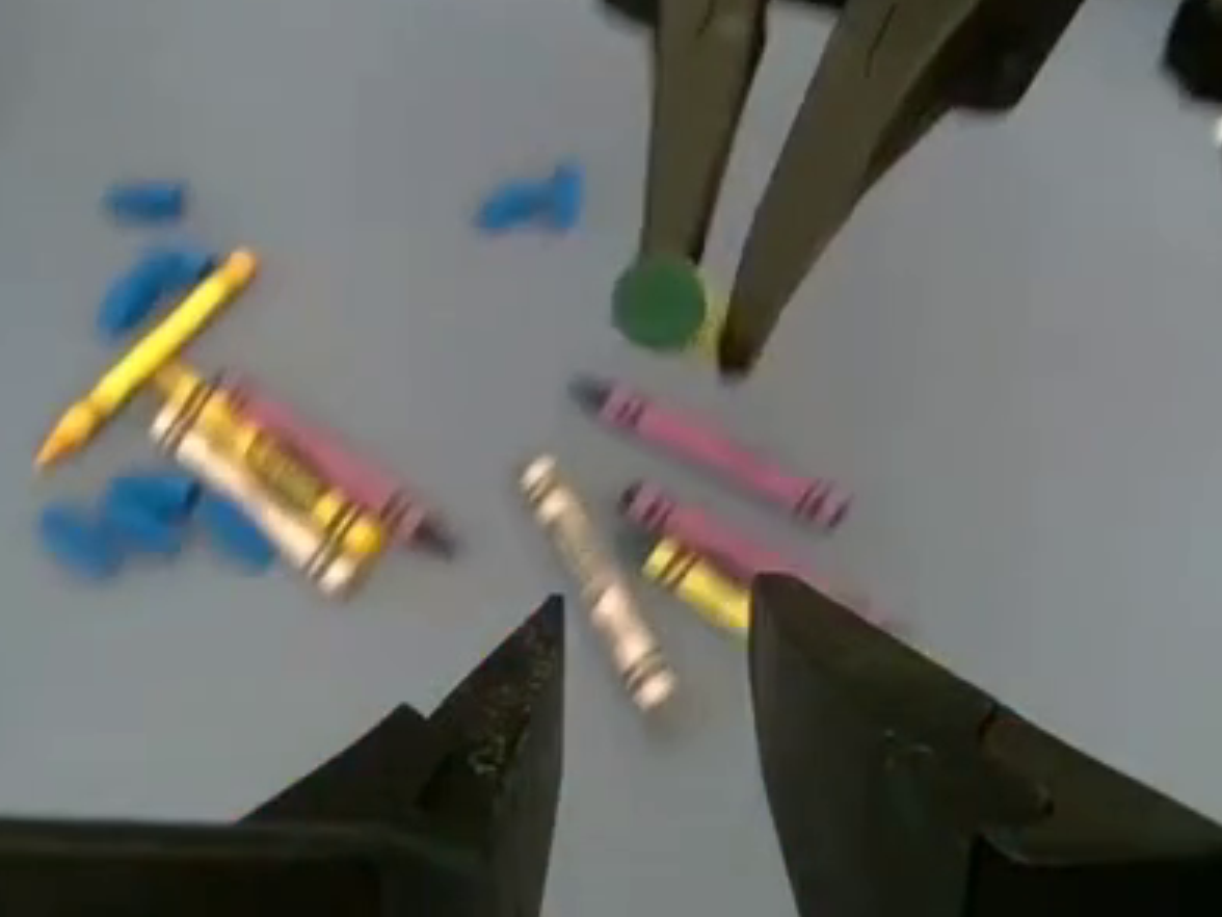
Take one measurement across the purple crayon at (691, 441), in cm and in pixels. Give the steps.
Physical size ≈ 9.3 cm
Edges: (572, 385), (842, 513)
Size in the image = √((842 − 572)² + (513 − 385)²) = 299 px
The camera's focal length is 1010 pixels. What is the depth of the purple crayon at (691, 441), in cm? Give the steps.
Depth = focal length × physical size / size in the image = 1010 × 9.3 / 299 = 31.4 cm
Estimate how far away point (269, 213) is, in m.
0.35
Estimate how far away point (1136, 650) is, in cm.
29.7
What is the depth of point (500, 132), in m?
0.38
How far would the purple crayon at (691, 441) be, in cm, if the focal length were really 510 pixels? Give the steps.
Depth = focal length × physical size / size in the image = 510 × 9.3 / 299 = 15.9 cm
